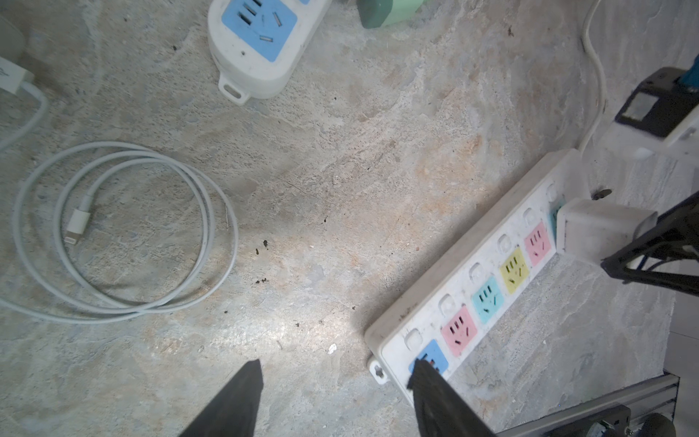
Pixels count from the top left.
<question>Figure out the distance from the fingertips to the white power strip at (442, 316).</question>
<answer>Approx. 6.1in</answer>
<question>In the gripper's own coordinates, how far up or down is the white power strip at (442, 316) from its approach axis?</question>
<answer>Down: 3.0in</answer>
